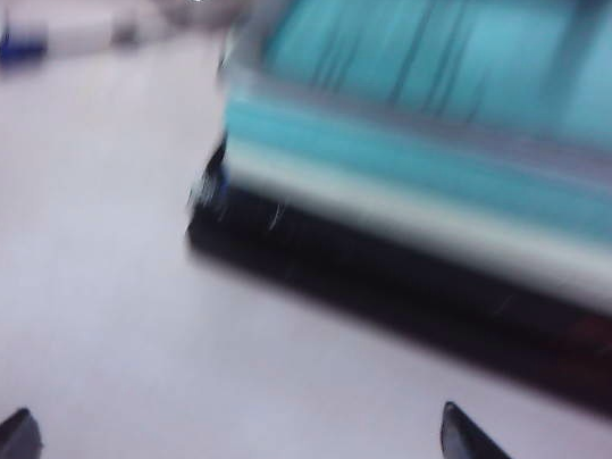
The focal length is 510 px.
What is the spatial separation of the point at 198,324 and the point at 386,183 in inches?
5.70

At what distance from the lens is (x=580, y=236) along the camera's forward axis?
0.24 m

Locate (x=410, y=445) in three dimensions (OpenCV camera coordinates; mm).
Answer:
(55, 113, 278)

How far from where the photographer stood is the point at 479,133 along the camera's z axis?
9.78 inches

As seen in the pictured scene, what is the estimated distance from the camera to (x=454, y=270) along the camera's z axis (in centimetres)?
27.6

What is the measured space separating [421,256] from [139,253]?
187 millimetres

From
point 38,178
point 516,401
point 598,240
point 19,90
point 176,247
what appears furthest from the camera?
point 19,90

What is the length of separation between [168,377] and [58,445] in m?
0.07

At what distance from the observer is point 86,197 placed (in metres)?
0.38

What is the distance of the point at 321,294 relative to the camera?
310 millimetres

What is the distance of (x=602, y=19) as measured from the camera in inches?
11.53

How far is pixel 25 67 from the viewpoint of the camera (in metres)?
0.46

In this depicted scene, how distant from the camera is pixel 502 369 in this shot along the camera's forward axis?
0.949ft

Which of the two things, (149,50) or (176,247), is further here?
(149,50)

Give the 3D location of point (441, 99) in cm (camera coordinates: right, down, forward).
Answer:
(7.0, -6.8, 27.0)

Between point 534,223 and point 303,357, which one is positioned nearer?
point 534,223

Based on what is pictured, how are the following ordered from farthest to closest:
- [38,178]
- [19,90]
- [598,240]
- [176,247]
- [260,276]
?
[19,90]
[38,178]
[176,247]
[260,276]
[598,240]

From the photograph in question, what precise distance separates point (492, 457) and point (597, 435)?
23.7 centimetres

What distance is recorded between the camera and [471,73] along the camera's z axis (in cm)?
27.8

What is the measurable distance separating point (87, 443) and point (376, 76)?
0.834 feet

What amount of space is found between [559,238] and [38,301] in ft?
1.00

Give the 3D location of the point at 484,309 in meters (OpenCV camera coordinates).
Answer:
(0.092, 0.041, 0.272)

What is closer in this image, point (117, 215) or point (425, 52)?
point (425, 52)
